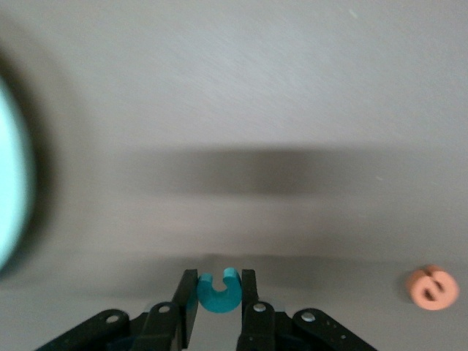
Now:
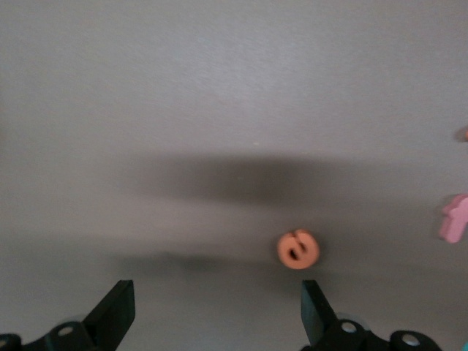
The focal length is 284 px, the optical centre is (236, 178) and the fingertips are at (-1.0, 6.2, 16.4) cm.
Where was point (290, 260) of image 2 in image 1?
[425, 300]
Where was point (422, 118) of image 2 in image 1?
out of view
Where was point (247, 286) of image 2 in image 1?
[373, 330]
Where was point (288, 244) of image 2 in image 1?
[422, 284]
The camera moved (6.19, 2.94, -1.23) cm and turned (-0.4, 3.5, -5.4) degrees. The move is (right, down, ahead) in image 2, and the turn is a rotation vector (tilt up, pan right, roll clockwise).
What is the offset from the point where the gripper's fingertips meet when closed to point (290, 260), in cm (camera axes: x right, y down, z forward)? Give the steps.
Match in image 1: (425, 300)
Lens distortion: small
Corrected for the turn = (425, 300) rotated by (0.4, -3.5, 5.4) degrees = (389, 309)
Parallax in x = 389 − 290 = 99 px
Pixels from centre = 389 − 236 = 153 px
Depth = (focal length × move right − pixels from centre × move ahead) / parallax = (284 × 6.19 − 153 × (-1.23)) / 99 = (1757.96 − (-188.19)) / 99 = 1946.15 / 99 = 19.7 cm
Right of the camera = (x − centre x) × depth / focal length = (290 − 236) × 19.7 / 284 = 3.7 cm
Down from the camera = (y − centre y) × depth / focal length = (260 − 178) × 19.7 / 284 = 5.7 cm
Offset = (right, down, depth) − fingertips = (3.7, 5.7, 19.7) − (-1.0, 6.2, 16.4) = (4.7, -0.5, 3.3) cm
Between the fingers? no
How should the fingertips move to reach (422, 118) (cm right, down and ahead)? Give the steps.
Match in image 1: out of view, so can't triangulate
Depth by eye ≈ 17.8 cm
Right of the camera = (x − centre x) × depth / focal length = (422 − 236) × 17.8 / 284 = 11.7 cm
Down from the camera = (y − centre y) × depth / focal length = (118 − 178) × 17.8 / 284 = -3.8 cm
Offset = (right, down, depth) − fingertips = (11.7, -3.8, 17.8) − (-1.0, 6.2, 16.4) = (12.7, -10.0, 1.4) cm
Between the fingers? no
